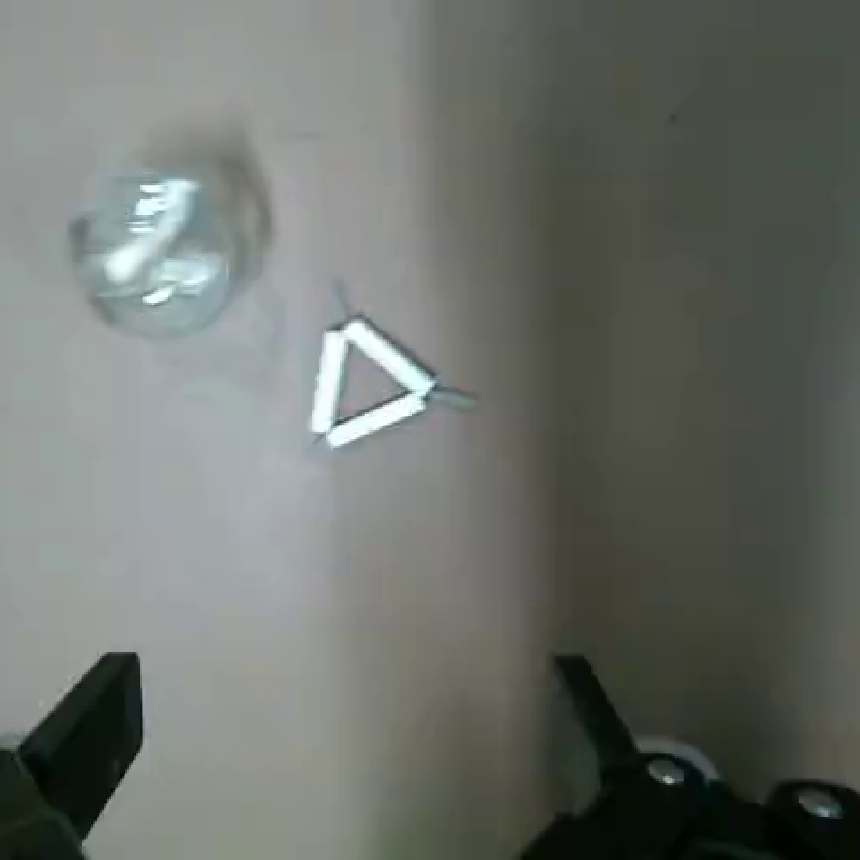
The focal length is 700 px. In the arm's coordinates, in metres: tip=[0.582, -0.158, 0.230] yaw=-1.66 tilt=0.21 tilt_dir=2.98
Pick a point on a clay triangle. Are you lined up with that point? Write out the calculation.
Clay triangle: at (364, 386)
Where the gripper would land: (384, 390)
Gap right in the image ≈ -0.010 m
Gap up in the image ≈ 0.002 m
Image right, in the arm's axes = (cos(yaw), sin(yaw)) = (cos(-1.66), sin(-1.66)) = (-0.089, -0.996)
Image up, in the arm's axes = (-sin(yaw), cos(yaw)) = (0.996, -0.089)
Move = gap right × image right + gap up × image up = -0.010 × (-0.089, -0.996) + 0.002 × (0.996, -0.089) = (0.003, 0.010) m
New position = tip + move = (0.582, -0.158) + (0.003, 0.010) = (0.585, -0.148) m
Length of the move = √(0.003² + 0.010²) = 0.010 m
Lined up (within 0.02 m)? 0.010 < 0.02, so yes
